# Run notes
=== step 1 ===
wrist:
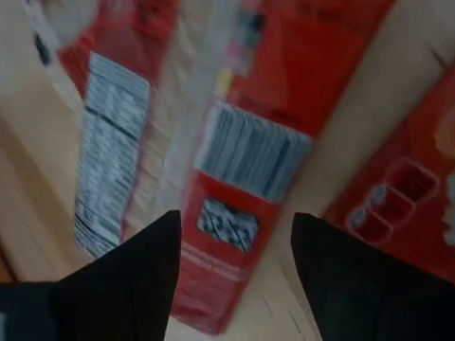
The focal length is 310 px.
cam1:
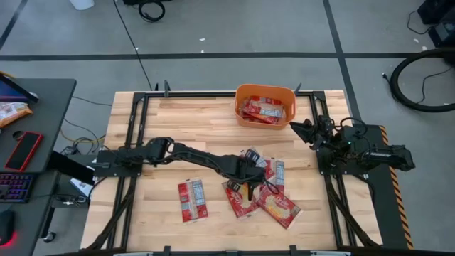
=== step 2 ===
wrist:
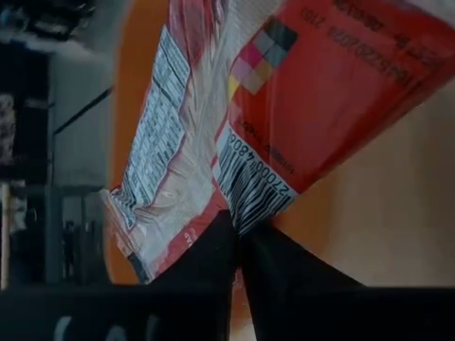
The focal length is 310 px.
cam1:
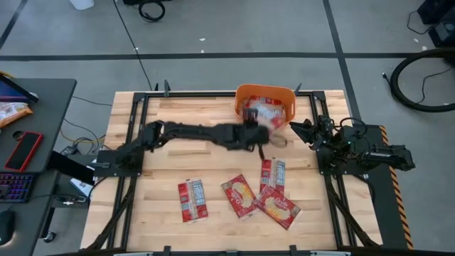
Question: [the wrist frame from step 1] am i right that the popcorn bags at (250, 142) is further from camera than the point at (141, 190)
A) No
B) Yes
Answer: A

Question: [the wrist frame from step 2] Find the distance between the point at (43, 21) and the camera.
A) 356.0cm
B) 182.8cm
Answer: A

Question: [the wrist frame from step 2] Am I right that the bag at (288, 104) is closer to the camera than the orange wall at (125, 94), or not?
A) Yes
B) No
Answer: A

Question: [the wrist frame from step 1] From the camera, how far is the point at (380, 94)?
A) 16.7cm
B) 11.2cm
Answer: B

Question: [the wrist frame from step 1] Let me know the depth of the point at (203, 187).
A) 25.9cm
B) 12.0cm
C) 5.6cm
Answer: B

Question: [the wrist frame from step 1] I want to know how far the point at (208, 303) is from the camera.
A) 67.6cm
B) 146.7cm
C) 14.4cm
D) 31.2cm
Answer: C

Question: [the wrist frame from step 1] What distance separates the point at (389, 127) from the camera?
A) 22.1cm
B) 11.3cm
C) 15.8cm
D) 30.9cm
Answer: B

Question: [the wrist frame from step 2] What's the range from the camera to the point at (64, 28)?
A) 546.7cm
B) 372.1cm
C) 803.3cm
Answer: B

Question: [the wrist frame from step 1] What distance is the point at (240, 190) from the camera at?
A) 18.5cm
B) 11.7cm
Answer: B

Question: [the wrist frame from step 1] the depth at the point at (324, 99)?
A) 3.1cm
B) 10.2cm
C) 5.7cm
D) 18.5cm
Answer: B

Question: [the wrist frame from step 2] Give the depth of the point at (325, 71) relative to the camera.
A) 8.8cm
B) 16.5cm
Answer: A

